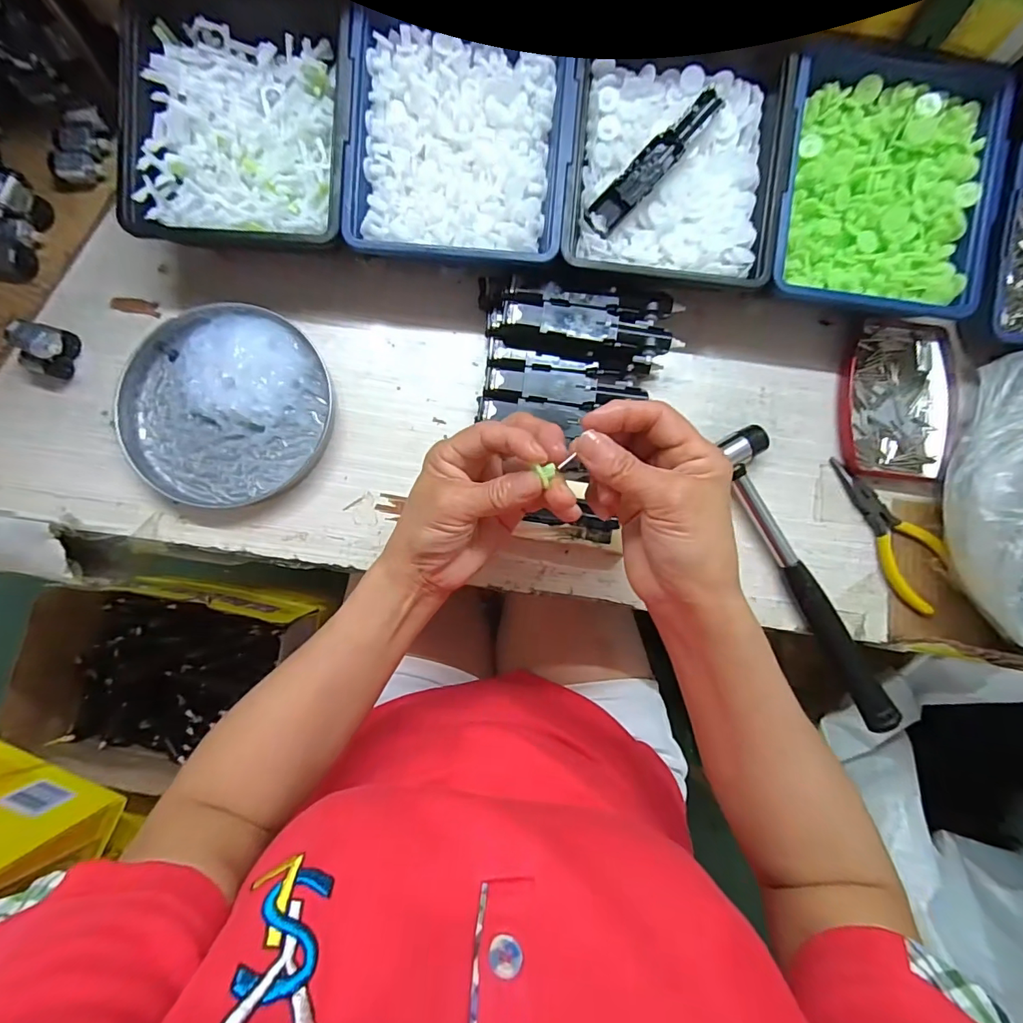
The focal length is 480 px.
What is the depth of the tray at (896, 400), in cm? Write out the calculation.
Edges: (896, 320), (896, 482)
True size ~ 12.6 cm
Apparent size = 482 - 320 = 162 px
Distance from the camera = focal length * true size / apparent size = 480 * 12.6 / 162 = 37.3 cm
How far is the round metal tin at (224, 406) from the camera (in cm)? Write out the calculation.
Edges: (114, 406), (334, 406)
True size ~ 15.7 cm
Apparent size = 334 - 114 = 220 px
Distance from the camera = focal length * true size / apparent size = 480 * 15.7 / 220 = 34.3 cm
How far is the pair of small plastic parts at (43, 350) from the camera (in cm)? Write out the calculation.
Edges: (4, 332), (80, 355)
True size ~ 5.6 cm
Apparent size = sqrt((80 - 4)**2 + (355 - 332)**2) = 79 px
Distance from the camera = focal length * true size / apparent size = 480 * 5.6 / 79 = 34.0 cm
